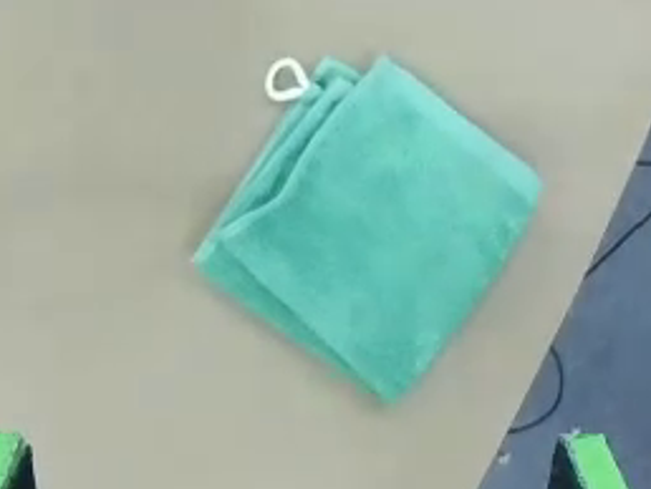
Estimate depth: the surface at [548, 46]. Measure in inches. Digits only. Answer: 25.9
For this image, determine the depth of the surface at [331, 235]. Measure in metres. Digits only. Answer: 0.601
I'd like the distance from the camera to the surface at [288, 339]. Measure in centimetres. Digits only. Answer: 62.7
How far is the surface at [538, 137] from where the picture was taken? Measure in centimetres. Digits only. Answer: 65.6
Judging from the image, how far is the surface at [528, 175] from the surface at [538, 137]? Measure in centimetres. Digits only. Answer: 4.4
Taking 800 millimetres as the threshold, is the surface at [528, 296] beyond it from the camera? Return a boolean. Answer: false
